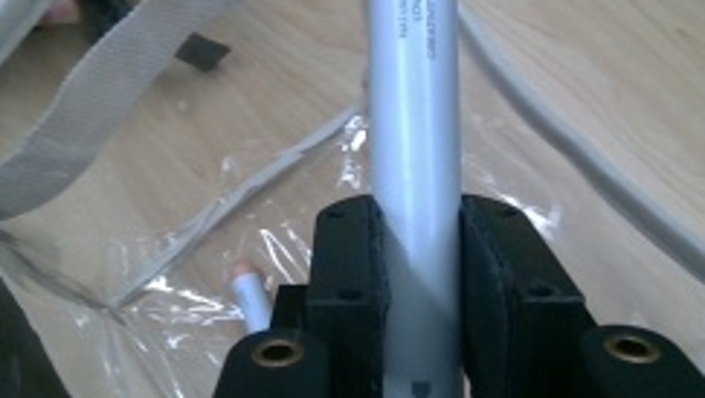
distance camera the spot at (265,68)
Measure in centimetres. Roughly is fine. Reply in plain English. The estimated depth of the spot at (265,68) from the camera is 40 cm.
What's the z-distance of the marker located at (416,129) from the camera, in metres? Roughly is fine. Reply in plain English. The camera is separated from the marker located at (416,129) by 0.12 m.
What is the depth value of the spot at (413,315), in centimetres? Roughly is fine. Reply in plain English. The depth of the spot at (413,315) is 11 cm.
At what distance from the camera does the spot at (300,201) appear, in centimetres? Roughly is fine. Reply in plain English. The spot at (300,201) lies at roughly 37 cm from the camera.
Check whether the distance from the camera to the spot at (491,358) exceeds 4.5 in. no
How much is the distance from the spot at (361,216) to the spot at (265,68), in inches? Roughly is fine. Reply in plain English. Measured point to point, the spot at (361,216) and the spot at (265,68) are 12 in apart.
